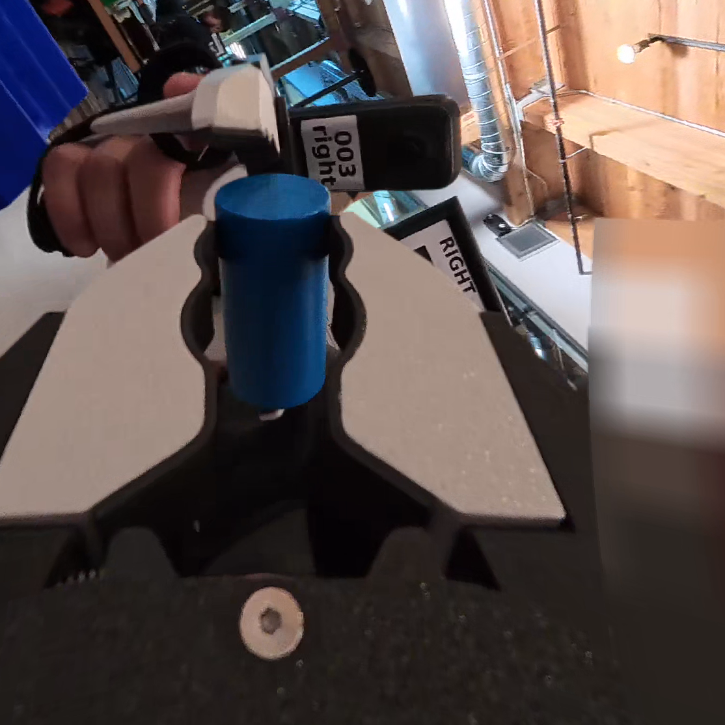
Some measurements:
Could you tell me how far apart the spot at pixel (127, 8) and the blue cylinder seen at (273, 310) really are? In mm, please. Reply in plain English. Measured point to point, the spot at pixel (127, 8) and the blue cylinder seen at (273, 310) are 1790 mm apart.
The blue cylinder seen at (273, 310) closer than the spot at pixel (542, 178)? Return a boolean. True
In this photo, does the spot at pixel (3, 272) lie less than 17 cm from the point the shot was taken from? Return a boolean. False
